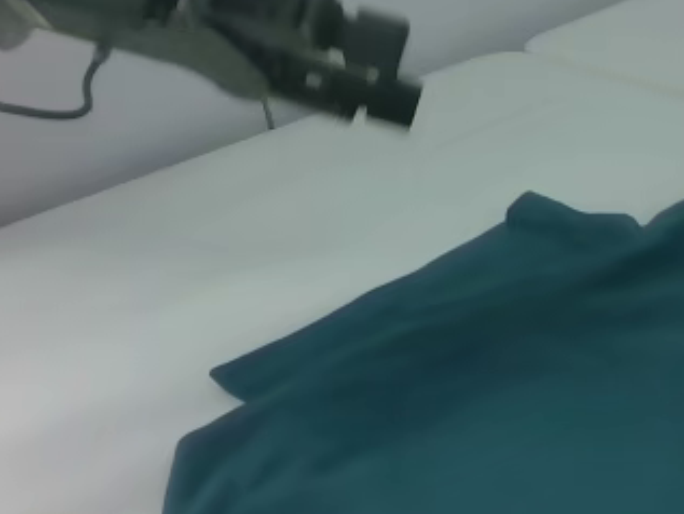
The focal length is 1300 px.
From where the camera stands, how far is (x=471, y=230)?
642mm

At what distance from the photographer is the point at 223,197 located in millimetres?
785

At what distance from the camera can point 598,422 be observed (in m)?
0.451

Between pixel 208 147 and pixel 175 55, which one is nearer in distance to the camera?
pixel 175 55

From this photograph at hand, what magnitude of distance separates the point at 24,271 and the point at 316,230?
173 millimetres

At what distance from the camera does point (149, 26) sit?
1.415ft

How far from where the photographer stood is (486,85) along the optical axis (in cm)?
84.9

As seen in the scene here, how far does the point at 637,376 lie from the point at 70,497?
0.219 m

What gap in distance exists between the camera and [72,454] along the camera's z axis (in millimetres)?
543

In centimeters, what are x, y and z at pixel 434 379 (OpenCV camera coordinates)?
(3.6, 4.7, 50.5)

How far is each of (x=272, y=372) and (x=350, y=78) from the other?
0.488 feet

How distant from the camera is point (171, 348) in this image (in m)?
0.610

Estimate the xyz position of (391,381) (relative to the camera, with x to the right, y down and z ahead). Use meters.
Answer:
(0.019, 0.048, 0.510)

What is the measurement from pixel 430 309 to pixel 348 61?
146 millimetres

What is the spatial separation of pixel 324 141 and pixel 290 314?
240 millimetres

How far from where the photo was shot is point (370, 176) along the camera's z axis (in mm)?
749

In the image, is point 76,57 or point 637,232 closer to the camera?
point 637,232

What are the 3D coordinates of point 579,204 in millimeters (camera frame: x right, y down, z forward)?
(116, -26, 635)

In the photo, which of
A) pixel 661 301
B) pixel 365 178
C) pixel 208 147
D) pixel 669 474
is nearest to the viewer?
pixel 669 474

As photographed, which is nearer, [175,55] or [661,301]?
[175,55]

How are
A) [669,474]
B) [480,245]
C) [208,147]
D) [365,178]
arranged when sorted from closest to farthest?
[669,474]
[480,245]
[365,178]
[208,147]

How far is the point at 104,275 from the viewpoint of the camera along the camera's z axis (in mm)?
719

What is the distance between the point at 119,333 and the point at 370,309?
0.448 ft
